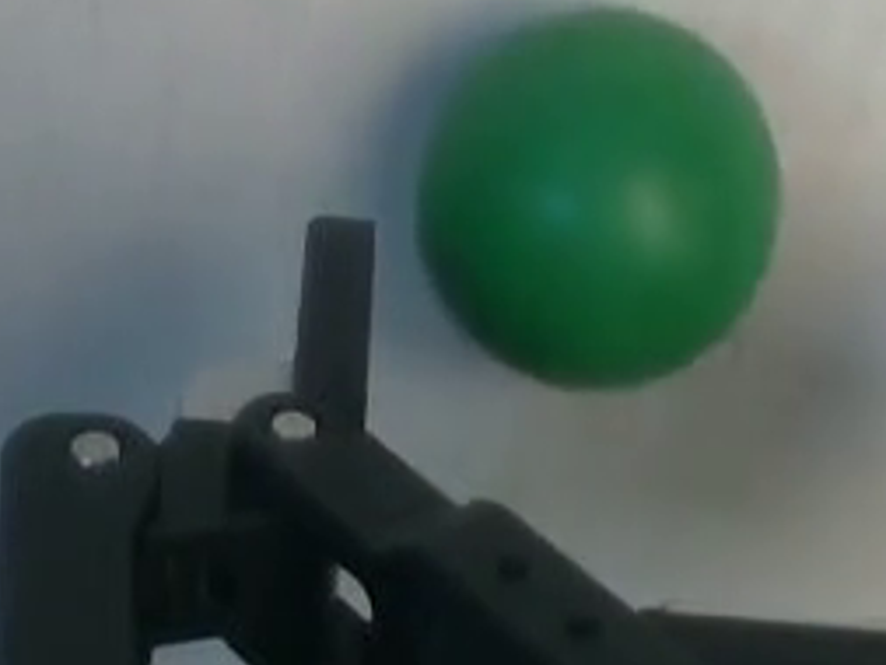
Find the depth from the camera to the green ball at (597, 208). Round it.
I'd say 23 centimeters.

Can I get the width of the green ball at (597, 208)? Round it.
Around 4 centimeters across.

